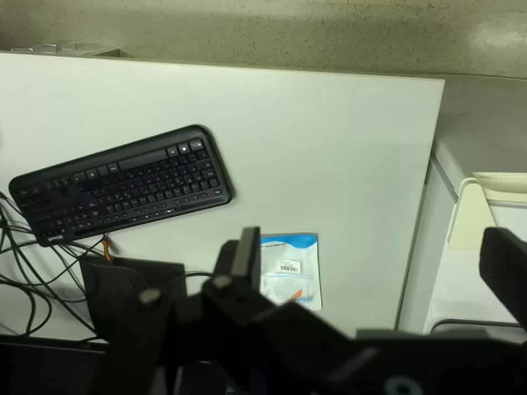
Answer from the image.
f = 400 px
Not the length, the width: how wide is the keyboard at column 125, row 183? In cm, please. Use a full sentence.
The width across the keyboard at column 125, row 183 works out to 17 centimeters.

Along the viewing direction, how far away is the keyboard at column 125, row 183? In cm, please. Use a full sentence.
The estimated depth of the keyboard at column 125, row 183 from the camera is 80 centimeters.

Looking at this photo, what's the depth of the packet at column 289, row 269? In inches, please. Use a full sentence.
From the viewpoint of this photo, the packet at column 289, row 269 is 34 inches away.

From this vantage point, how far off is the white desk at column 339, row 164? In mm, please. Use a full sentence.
The distance between the lens and the white desk at column 339, row 164 is 756 millimeters.

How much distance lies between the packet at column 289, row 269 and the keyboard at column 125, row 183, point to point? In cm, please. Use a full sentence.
Between the packet at column 289, row 269 and the keyboard at column 125, row 183, the distance is 38 centimeters.

